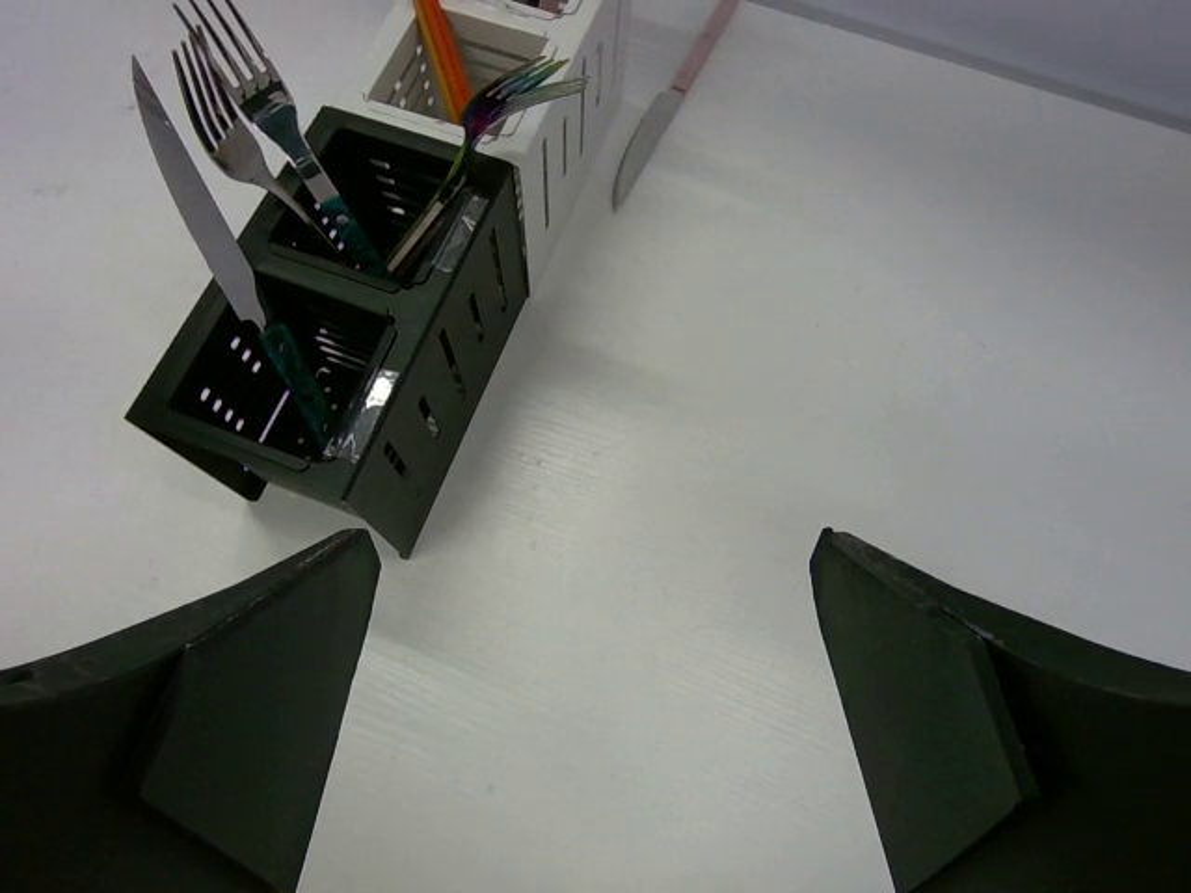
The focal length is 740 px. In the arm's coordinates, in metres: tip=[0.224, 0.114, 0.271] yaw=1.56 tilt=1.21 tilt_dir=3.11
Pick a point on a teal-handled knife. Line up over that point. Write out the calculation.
Teal-handled knife: pixel (203, 207)
Where the gripper would land: (583, 654)
Gap right in the image ≈ -0.166 m
Gap up in the image ≈ 0.175 m
Image right, in the arm's axes = (cos(yaw), sin(yaw)) = (cos(1.56), sin(1.56)) = (0.011, 1.000)
Image up, in the arm's axes = (-sin(yaw), cos(yaw)) = (-1.000, 0.011)
Move = gap right × image right + gap up × image up = -0.166 × (0.011, 1.000) + 0.175 × (-1.000, 0.011) = (-0.177, -0.164) m
Goal = tip + move = (0.224, 0.114) + (-0.177, -0.164) = (0.047, -0.050) m
Distance to move = √((-0.177)² + (-0.164)²) = 0.241 m
Already lined up (within 0.02 m)? 0.241 ≥ 0.02, so no
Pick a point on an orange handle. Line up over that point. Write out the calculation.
Orange handle: pixel (441, 39)
Where the gripper would land: (583, 654)
Gap right in the image ≈ -0.077 m
Gap up in the image ≈ 0.315 m
Image right, in the arm's axes = (cos(yaw), sin(yaw)) = (cos(1.56), sin(1.56)) = (0.011, 1.000)
Image up, in the arm's axes = (-sin(yaw), cos(yaw)) = (-1.000, 0.011)
Move = gap right × image right + gap up × image up = -0.077 × (0.011, 1.000) + 0.315 × (-1.000, 0.011) = (-0.316, -0.074) m
Goal = tip + move = (0.224, 0.114) + (-0.316, -0.074) = (-0.092, 0.040) m
Distance to move = √((-0.316)² + (-0.074)²) = 0.325 m
Already lined up (within 0.02 m)? 0.325 ≥ 0.02, so no
